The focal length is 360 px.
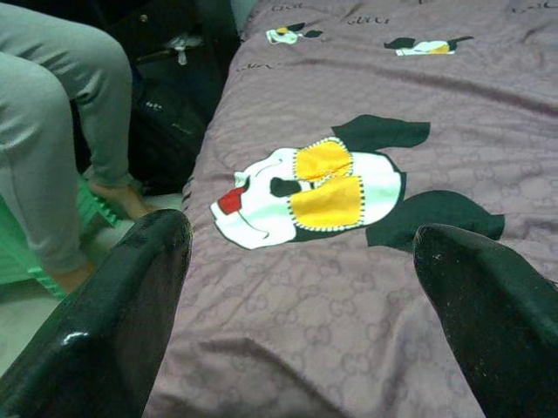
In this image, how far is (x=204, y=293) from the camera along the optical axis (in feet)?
0.831

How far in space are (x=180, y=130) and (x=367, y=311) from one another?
0.952 metres

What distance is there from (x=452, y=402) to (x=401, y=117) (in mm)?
334

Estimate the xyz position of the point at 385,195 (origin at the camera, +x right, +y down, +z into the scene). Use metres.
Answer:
(0.094, -0.011, 0.314)

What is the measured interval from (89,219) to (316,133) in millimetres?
797

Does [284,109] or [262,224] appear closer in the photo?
[262,224]

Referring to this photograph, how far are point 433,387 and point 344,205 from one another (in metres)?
0.169

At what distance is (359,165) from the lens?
0.363 meters

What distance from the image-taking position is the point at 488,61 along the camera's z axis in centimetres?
49.6

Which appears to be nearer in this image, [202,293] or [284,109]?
[202,293]

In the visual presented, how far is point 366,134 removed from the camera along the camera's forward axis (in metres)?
0.404

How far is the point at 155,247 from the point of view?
76mm

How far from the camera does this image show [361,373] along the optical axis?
18.7 centimetres

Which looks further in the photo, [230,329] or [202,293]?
[202,293]

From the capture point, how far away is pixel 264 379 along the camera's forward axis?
19.7 centimetres

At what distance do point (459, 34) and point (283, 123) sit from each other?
0.373m

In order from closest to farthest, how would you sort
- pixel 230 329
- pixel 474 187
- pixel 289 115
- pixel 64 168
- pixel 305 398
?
pixel 305 398
pixel 230 329
pixel 474 187
pixel 289 115
pixel 64 168

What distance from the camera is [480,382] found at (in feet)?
0.235

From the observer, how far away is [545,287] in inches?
2.47

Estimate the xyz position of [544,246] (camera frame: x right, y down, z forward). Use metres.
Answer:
(0.176, 0.026, 0.235)

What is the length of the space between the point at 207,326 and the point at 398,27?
705 millimetres

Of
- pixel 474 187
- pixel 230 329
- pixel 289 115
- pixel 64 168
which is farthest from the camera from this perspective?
pixel 64 168

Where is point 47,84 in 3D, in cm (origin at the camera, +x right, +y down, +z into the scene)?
(-39.0, -20.9, 60.1)
